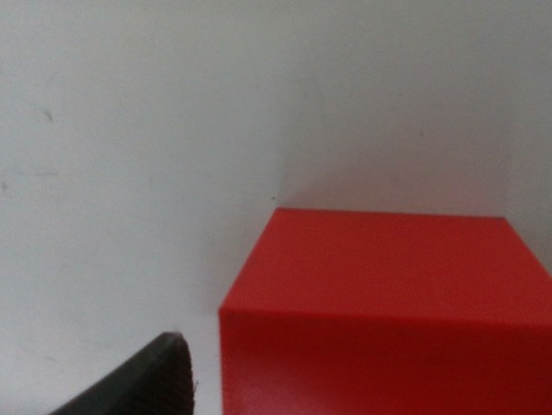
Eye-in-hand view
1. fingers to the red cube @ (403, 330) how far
roughly 0.033 metres
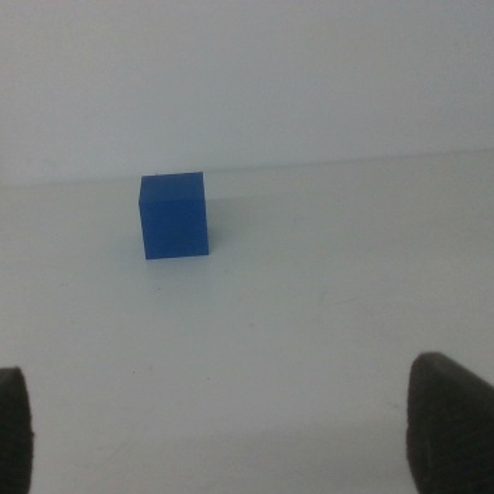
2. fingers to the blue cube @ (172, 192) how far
roughly 0.367 metres
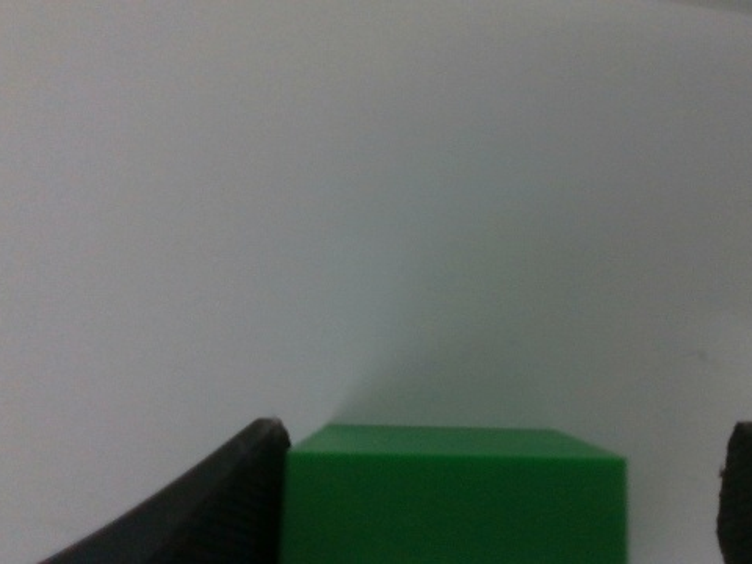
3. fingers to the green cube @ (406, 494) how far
roughly 0.020 metres
